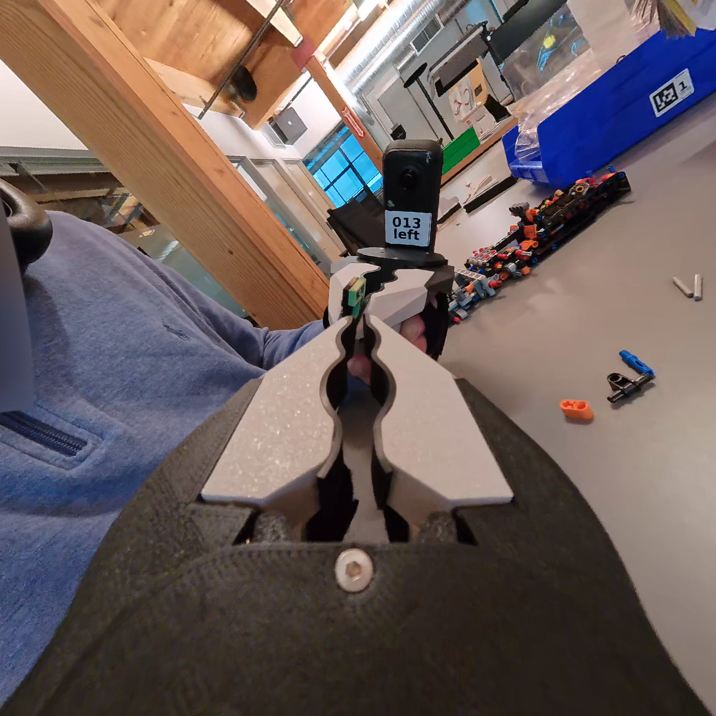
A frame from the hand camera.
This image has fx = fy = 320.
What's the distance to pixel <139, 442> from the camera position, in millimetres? It's roughly 222 millimetres from the lens.
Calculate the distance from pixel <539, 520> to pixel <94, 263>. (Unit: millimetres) Looks like 387 millimetres.
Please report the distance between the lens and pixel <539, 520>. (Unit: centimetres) Somewhere near 6.1 centimetres.
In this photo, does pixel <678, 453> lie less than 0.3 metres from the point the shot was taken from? Yep
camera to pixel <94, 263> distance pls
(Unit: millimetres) Maybe 299 millimetres.
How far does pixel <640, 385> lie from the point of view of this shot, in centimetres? 17.6 centimetres.
